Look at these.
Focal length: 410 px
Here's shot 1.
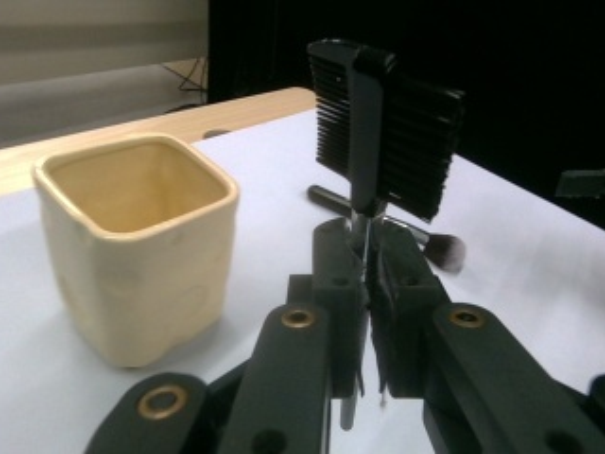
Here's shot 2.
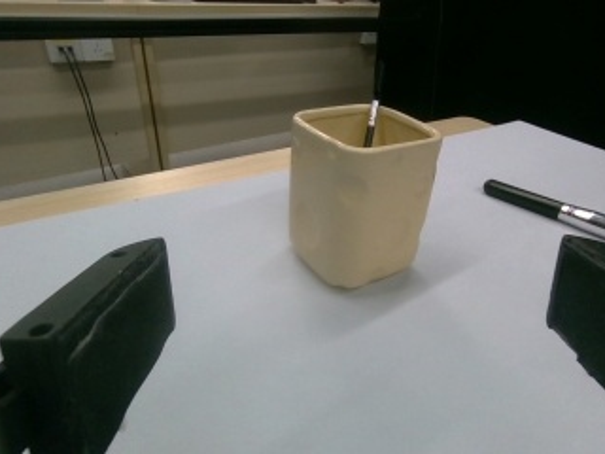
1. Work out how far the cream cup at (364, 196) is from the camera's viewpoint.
about 24.6cm
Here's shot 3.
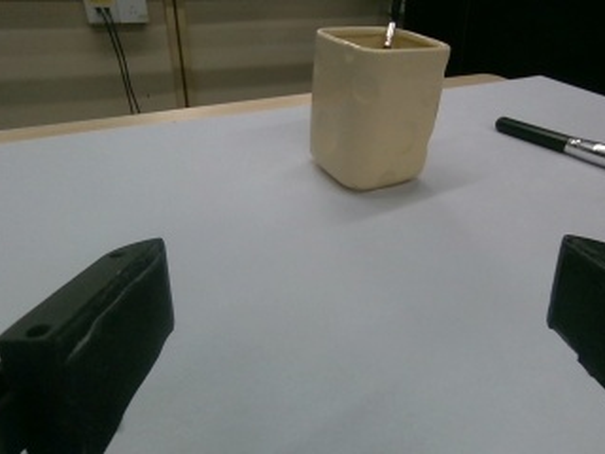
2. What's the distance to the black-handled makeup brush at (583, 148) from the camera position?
about 40.5cm
